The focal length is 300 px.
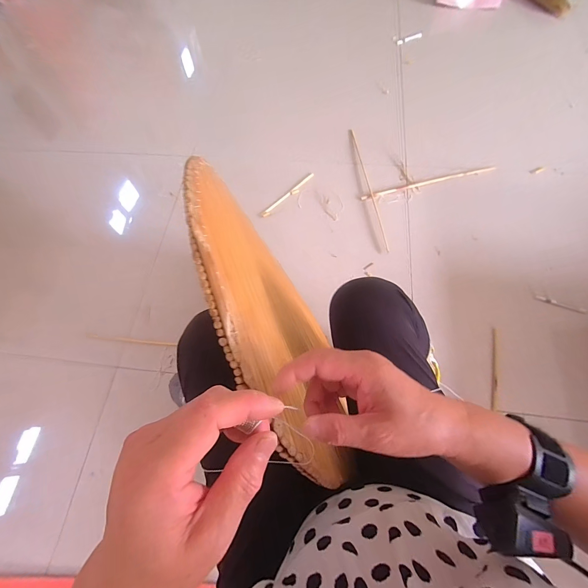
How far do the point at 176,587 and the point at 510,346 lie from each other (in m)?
1.125

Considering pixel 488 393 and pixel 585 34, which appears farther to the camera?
pixel 585 34

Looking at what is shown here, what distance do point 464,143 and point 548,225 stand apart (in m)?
0.461

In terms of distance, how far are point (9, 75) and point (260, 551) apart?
2650 mm

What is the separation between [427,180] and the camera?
3.355ft

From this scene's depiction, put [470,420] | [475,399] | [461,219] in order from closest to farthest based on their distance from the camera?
[470,420] → [475,399] → [461,219]

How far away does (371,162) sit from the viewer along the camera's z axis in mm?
1051

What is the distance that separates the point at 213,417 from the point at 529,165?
1.292 metres

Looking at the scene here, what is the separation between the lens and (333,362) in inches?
8.92

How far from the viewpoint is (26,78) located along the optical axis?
6.008ft

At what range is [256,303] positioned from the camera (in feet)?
1.406

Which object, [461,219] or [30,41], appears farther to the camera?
[30,41]

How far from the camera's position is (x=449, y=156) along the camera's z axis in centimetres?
109.7

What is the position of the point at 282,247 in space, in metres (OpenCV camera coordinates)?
(-0.038, -0.148, 0.942)

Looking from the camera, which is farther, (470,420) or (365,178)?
(365,178)

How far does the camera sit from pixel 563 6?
1.232 meters

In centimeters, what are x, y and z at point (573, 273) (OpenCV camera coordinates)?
(79.0, -5.8, 84.2)

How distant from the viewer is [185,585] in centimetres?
13.9

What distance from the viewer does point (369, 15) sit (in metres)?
1.687

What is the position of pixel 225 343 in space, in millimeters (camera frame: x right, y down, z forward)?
(-62, 45, 270)

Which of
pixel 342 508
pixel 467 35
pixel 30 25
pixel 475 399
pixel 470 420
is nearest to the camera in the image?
pixel 470 420

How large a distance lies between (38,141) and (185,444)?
274.8 centimetres

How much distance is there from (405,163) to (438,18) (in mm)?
1029
